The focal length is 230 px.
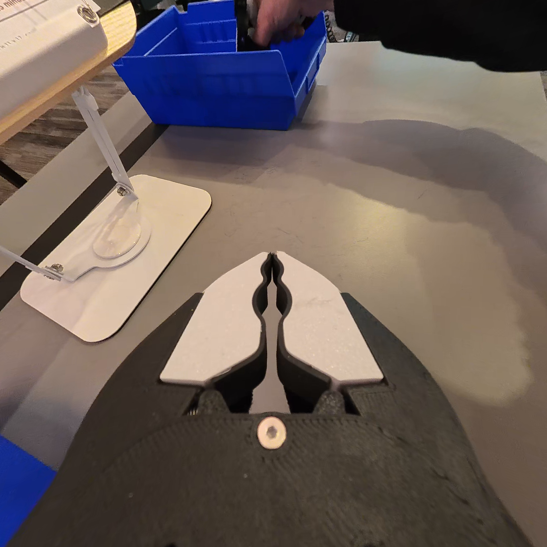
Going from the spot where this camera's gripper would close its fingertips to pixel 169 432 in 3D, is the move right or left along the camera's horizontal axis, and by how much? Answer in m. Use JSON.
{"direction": "left", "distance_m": 0.022}

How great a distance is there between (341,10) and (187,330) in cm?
40.4

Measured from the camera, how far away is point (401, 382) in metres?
0.06

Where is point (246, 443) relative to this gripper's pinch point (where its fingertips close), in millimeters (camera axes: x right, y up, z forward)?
(-6, -45, -95)

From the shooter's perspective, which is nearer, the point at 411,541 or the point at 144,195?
the point at 411,541

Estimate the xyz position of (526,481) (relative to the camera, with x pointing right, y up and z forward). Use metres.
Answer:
(0.163, -0.134, 0.148)

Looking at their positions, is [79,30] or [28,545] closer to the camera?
[28,545]

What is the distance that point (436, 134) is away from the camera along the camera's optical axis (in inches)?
12.38

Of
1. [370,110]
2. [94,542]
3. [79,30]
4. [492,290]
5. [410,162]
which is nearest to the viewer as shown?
[94,542]

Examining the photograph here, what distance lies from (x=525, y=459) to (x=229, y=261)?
0.923ft

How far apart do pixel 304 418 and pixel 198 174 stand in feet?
1.20

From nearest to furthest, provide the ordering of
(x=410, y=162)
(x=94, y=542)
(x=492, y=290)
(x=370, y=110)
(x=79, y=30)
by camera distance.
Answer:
(x=94, y=542), (x=79, y=30), (x=492, y=290), (x=410, y=162), (x=370, y=110)

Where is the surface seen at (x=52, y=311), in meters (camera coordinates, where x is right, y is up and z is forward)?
(-0.250, -0.043, 0.260)

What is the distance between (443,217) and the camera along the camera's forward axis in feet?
0.82

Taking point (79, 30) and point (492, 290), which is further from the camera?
point (492, 290)

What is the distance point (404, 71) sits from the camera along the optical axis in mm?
401

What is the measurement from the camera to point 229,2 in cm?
40.1

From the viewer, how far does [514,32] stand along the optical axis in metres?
0.23

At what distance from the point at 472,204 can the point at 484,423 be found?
8.50 inches

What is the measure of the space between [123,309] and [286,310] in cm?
22.7

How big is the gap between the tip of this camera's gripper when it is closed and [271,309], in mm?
98

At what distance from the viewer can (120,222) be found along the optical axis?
0.30m

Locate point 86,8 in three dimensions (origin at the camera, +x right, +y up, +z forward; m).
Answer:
(-0.138, 0.196, 0.169)

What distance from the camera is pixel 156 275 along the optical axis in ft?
0.87

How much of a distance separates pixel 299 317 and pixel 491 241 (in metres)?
0.26

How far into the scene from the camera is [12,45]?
142mm

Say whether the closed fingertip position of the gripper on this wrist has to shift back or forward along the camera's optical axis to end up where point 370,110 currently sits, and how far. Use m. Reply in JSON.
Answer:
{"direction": "forward", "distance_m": 0.219}
